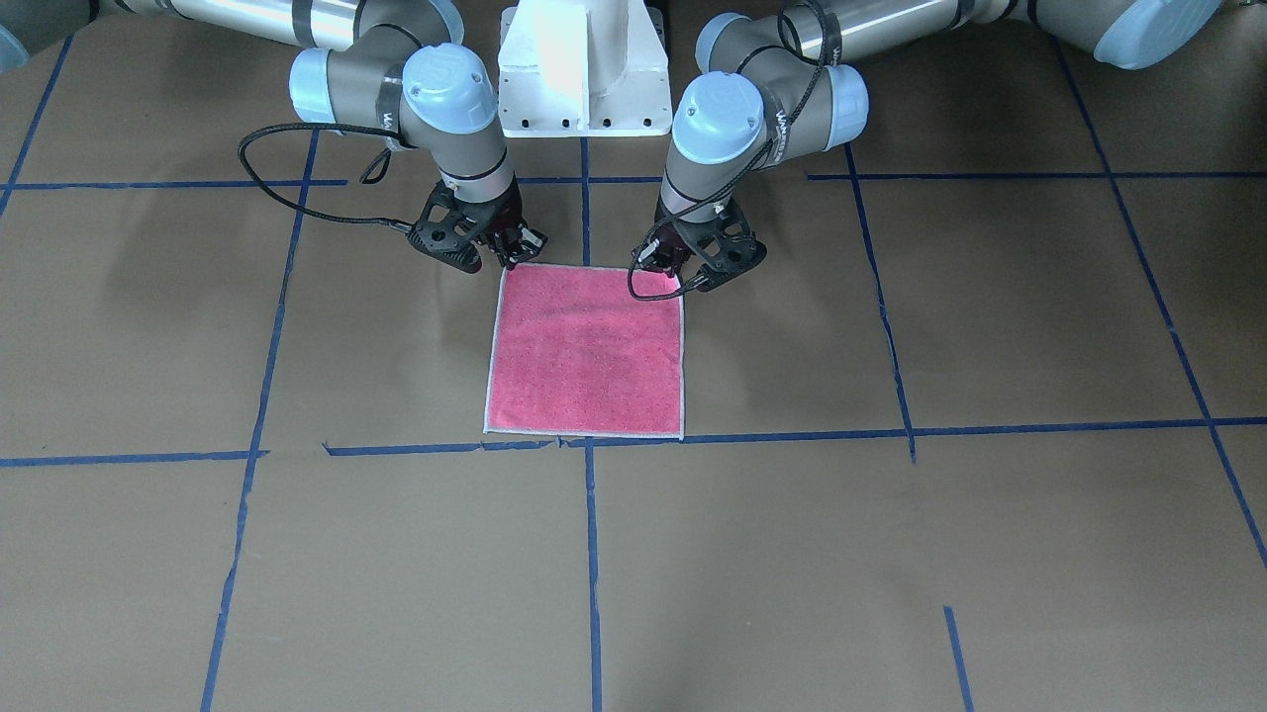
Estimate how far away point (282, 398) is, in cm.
84.1
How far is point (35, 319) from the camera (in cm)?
86.5
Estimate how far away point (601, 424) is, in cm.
84.1
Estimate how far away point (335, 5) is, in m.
0.714
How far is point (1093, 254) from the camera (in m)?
0.981
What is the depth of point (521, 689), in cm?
72.3
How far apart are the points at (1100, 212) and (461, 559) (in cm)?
101.6
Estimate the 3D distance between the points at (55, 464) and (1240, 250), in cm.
159.2
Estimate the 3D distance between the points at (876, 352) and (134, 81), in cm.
115.2
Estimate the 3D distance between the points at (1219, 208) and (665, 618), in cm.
101.7
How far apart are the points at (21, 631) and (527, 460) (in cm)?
55.2
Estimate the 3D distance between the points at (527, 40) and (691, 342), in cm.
52.2
